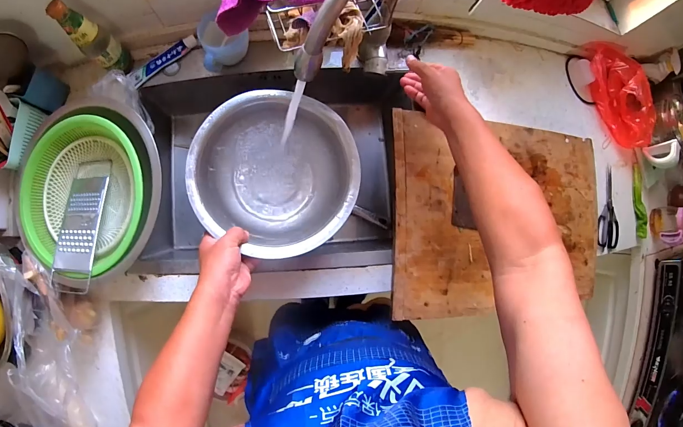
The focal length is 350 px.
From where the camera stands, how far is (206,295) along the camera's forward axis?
16.13 inches

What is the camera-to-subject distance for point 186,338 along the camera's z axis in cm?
37.8

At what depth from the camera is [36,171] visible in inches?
18.20

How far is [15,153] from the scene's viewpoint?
0.435 metres

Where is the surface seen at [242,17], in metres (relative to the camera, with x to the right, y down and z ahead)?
(-0.107, -0.233, 0.347)

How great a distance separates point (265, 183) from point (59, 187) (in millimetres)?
432

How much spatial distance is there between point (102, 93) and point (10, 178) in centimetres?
29.6

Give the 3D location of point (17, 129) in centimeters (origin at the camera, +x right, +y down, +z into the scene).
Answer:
(-61.4, -17.2, 42.8)

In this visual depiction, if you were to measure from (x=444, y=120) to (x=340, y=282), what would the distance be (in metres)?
0.335

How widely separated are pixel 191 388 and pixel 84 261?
317mm

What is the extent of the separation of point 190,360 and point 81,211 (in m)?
0.375

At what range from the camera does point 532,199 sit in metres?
0.337

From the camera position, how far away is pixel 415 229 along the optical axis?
23.98 inches

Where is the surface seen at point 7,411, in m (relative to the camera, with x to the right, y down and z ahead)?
(-0.753, 0.486, 0.409)

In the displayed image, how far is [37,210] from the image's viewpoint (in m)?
0.481

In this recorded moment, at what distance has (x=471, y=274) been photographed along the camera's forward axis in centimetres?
61.9

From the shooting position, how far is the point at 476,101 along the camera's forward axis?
2.184 ft
